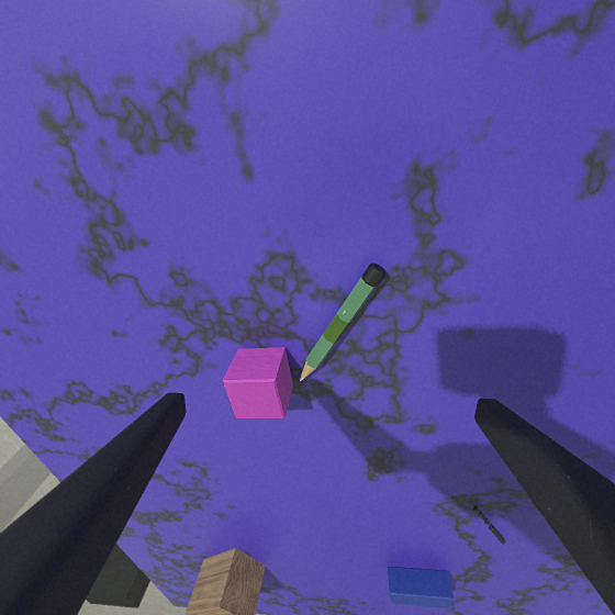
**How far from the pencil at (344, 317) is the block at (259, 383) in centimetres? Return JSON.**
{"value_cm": 6.1}

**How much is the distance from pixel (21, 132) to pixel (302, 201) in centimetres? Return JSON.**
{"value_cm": 14.5}

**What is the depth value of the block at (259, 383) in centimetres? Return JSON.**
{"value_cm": 18.7}

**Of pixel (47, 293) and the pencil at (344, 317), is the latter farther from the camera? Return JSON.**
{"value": false}

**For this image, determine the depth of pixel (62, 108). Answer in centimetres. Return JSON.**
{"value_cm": 15.6}

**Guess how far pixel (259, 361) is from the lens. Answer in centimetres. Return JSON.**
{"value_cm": 20.1}

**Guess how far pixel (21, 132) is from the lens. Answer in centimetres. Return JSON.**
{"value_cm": 16.4}

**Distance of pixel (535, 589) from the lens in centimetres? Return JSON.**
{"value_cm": 32.6}

